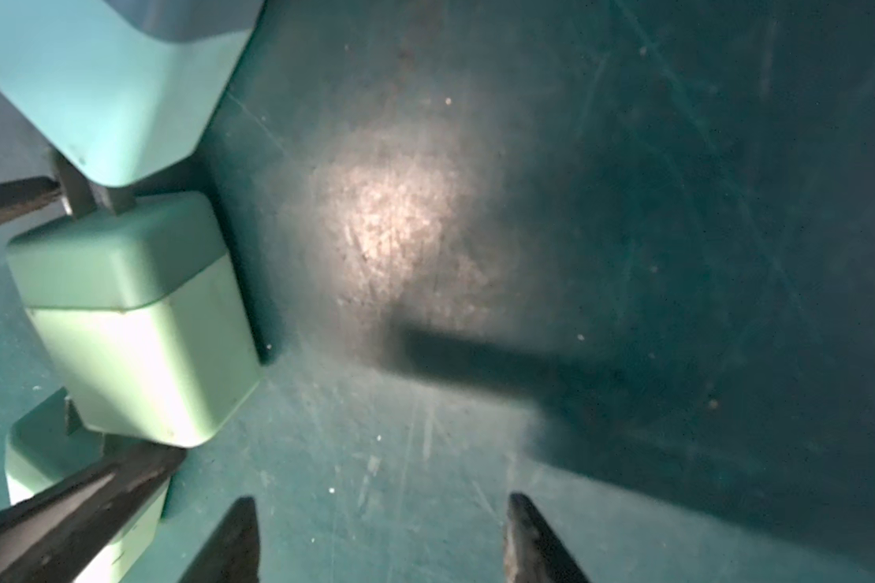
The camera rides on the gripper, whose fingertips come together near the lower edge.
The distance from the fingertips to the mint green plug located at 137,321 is 6.1 cm.
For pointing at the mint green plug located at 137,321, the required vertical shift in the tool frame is up.
